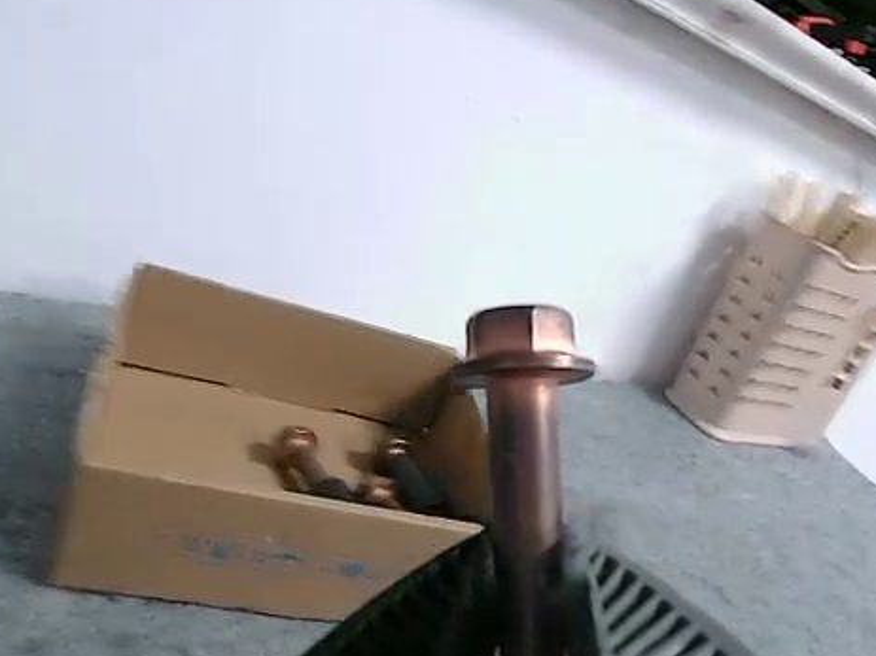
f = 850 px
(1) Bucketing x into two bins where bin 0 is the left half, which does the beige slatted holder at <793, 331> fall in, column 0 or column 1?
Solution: column 1
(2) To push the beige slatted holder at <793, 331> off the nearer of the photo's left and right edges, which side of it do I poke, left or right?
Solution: left
